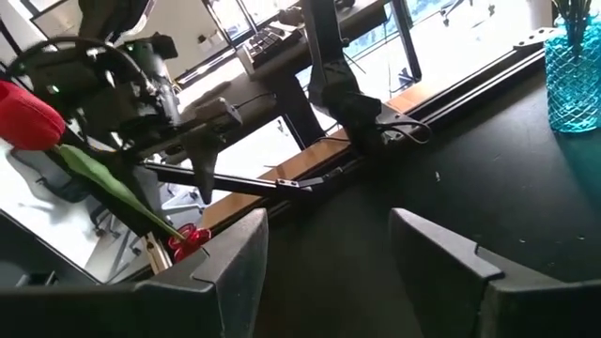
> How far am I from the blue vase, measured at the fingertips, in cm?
38.7 cm
